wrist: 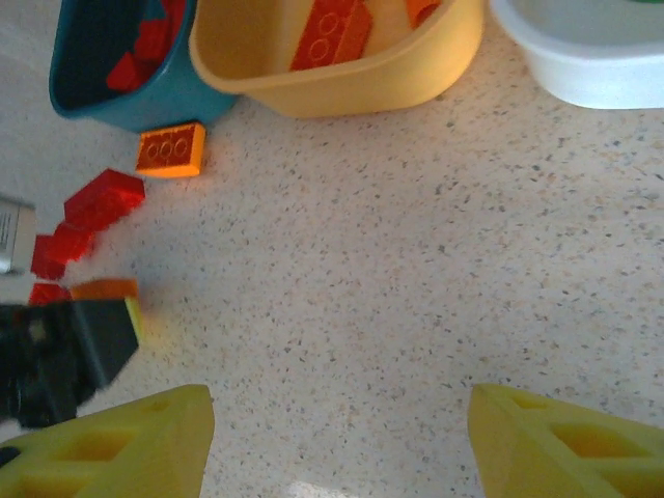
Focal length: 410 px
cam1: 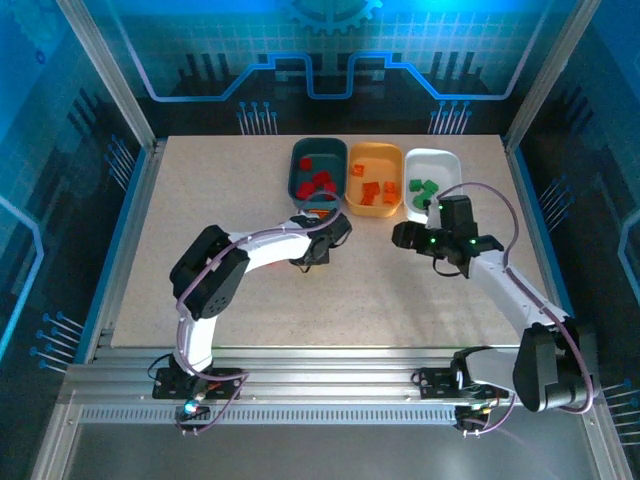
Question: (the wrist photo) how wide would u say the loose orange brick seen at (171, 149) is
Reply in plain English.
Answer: A grasp on the loose orange brick seen at (171, 149) requires a jaw opening of about 3.6 cm.

